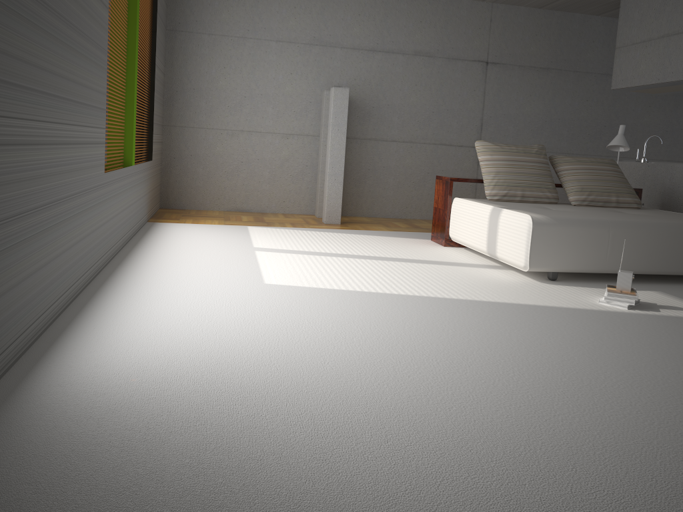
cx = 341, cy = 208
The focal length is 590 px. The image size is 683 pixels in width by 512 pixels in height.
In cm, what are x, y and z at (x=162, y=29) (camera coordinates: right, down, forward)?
(-216, -216, 711)

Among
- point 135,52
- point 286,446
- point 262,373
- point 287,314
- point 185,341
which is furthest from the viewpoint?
point 135,52

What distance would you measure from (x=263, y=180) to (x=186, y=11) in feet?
7.86

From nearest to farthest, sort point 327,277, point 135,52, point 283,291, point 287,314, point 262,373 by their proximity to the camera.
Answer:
point 262,373 < point 287,314 < point 283,291 < point 327,277 < point 135,52

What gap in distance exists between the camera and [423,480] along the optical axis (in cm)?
169

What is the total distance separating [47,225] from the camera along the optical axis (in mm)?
2679

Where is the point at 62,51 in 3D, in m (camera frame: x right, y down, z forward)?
(-1.33, -0.75, 2.80)

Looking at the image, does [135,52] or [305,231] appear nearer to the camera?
[135,52]

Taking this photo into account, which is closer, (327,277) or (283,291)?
(283,291)

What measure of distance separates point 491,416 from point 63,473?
141 centimetres

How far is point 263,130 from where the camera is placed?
26.1 ft

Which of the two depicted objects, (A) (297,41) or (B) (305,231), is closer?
(B) (305,231)

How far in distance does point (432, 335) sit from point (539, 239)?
185 cm

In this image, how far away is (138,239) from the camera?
5353 mm

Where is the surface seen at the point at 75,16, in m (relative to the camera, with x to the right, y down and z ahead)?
(-1.36, -0.98, 3.01)

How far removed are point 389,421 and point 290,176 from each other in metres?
6.22

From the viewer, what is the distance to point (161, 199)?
7.79 meters

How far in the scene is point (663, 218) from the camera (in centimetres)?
508

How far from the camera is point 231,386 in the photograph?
2.25 meters

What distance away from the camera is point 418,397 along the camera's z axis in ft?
7.43

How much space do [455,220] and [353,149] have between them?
2.69 metres

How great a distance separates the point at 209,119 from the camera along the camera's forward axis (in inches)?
307

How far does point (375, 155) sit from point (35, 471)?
6.97 meters
